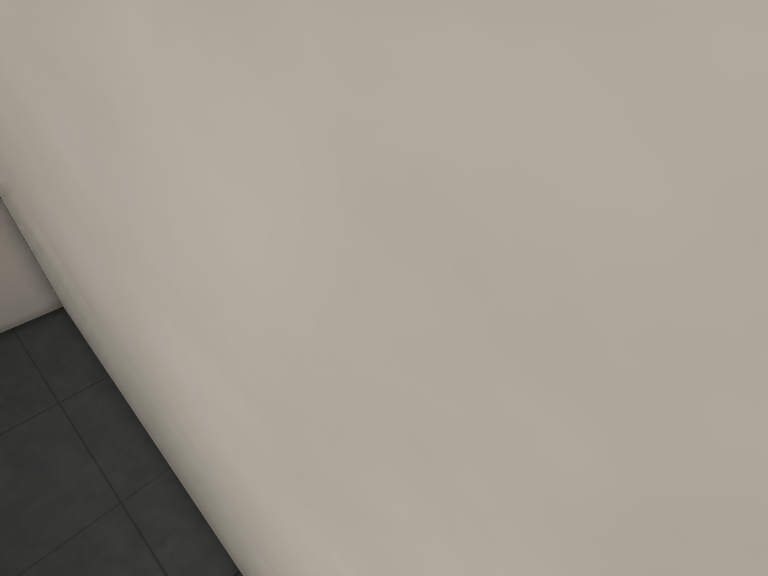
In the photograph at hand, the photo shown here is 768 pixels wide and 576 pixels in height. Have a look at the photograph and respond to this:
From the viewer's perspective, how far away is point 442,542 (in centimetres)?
10.1

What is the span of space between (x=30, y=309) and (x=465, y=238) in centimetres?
142.1

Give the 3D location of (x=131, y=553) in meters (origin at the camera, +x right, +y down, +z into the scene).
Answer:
(-0.573, 0.602, 0.970)

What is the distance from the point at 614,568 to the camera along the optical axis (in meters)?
0.062

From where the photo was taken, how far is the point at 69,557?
933 millimetres

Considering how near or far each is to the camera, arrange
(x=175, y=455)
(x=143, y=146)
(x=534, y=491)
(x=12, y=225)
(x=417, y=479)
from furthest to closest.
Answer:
(x=12, y=225), (x=175, y=455), (x=143, y=146), (x=417, y=479), (x=534, y=491)

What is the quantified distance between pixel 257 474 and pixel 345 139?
0.225 m

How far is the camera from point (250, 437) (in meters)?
0.203

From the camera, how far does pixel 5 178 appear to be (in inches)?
20.98

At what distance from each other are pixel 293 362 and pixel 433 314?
0.063m

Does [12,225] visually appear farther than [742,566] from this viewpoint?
Yes

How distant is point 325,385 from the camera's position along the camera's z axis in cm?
10.7

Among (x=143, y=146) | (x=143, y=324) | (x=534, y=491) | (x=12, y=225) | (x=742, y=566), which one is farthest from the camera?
(x=12, y=225)

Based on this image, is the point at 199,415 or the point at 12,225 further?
the point at 12,225

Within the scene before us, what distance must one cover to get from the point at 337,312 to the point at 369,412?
26mm

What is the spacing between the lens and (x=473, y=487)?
0.079 meters

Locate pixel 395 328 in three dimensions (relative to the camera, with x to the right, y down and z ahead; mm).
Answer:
(2, 7, 73)

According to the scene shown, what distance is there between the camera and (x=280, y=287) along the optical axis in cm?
9.9

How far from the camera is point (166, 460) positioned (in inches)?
42.29

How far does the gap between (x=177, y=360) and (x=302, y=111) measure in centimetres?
22.5

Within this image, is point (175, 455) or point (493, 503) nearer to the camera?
point (493, 503)

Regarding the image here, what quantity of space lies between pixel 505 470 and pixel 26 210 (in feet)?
2.191

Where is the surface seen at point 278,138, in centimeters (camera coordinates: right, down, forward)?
(-1.8, -2.5, 7.2)
